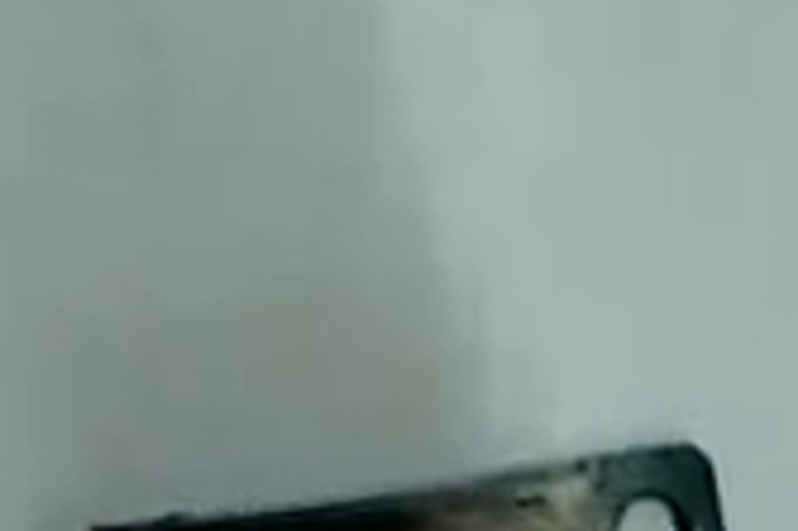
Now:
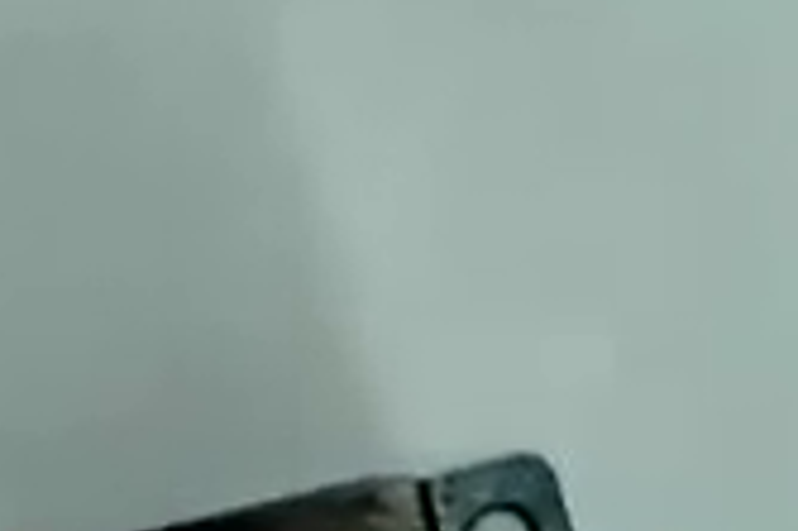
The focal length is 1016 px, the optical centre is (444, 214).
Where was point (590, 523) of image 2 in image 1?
[735, 522]
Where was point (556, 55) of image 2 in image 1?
[741, 12]
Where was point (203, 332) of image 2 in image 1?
[345, 283]
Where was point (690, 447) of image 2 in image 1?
out of view
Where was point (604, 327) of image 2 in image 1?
[770, 315]
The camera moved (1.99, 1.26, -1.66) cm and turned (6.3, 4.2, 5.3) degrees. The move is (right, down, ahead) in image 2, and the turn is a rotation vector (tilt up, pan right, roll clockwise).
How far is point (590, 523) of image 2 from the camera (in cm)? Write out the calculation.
Same point in image 1: (735, 522)
Lens distortion: too large to triangulate
Depth ≈ 20.1 cm
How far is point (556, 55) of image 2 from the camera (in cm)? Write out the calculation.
Same point in image 1: (741, 12)
Lens distortion: too large to triangulate
Depth ≈ 24.4 cm
